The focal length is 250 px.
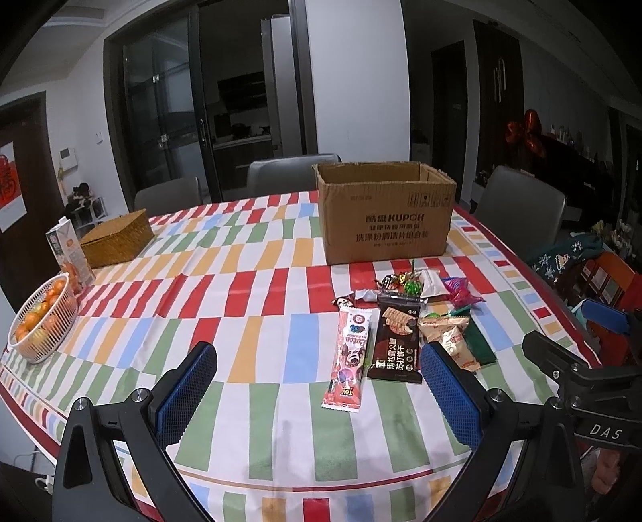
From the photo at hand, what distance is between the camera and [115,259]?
52.2 centimetres

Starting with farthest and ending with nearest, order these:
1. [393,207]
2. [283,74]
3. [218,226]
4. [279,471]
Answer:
1. [283,74]
2. [218,226]
3. [393,207]
4. [279,471]

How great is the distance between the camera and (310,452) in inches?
7.47

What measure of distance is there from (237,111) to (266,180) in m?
3.04

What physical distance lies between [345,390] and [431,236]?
311 millimetres

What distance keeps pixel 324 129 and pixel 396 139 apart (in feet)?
1.50

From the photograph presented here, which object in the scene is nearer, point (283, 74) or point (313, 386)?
point (313, 386)

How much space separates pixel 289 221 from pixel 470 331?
0.47 meters

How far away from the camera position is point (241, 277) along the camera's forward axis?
0.43 meters

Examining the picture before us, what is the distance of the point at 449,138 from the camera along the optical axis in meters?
2.58

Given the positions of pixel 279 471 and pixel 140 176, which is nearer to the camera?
pixel 279 471

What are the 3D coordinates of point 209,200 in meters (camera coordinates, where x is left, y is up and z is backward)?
(0.806, 0.537, -1.654)

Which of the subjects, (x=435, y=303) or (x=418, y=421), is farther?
(x=435, y=303)

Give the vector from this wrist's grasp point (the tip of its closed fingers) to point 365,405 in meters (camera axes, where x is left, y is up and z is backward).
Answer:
(-0.050, -0.103, -0.097)

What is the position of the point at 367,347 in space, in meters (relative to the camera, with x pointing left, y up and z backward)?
(-0.059, -0.090, -0.285)

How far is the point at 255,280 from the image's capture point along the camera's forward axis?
418mm

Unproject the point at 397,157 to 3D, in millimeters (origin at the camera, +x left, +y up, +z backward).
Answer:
(-511, 745, -1410)

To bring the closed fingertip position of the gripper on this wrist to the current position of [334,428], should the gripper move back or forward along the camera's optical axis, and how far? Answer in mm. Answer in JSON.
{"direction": "forward", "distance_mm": 80}

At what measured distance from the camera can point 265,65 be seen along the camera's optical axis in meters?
1.22

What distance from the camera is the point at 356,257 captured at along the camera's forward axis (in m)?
0.43

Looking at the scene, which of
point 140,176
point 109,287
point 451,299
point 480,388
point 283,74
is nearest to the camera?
point 480,388

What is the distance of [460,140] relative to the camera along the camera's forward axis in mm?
2306

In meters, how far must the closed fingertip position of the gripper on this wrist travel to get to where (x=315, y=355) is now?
0.17

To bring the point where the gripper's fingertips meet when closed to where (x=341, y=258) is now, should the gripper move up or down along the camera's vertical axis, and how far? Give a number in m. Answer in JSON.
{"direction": "up", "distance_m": 0.061}

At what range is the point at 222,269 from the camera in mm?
458

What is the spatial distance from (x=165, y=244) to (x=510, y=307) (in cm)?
79.9

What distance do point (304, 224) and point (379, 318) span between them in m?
0.35
